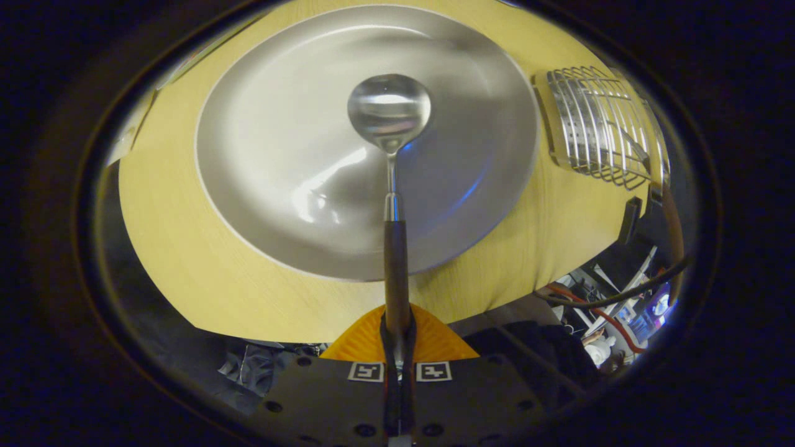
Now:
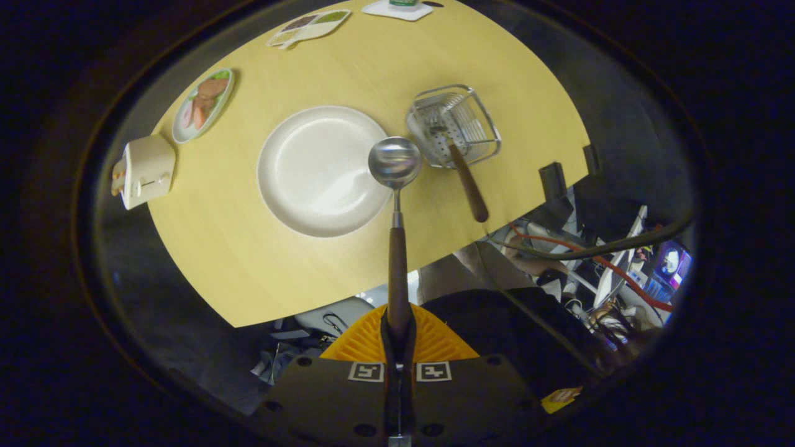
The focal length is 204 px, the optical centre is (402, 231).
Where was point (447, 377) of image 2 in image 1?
on the gripper
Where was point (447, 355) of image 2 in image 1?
on the gripper
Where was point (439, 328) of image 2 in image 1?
on the gripper
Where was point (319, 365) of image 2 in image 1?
on the gripper
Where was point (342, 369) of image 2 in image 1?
on the gripper
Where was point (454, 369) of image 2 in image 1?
on the gripper
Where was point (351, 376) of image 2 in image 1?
on the gripper
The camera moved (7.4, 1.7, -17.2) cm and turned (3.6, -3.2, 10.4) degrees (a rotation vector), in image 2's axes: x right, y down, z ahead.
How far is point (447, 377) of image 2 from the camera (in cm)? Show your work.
Match in image 1: it moves with the camera, so can't triangulate
Depth ≈ 5.6 cm
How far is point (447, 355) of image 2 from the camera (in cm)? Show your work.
Match in image 1: it moves with the camera, so can't triangulate
Depth ≈ 7.9 cm
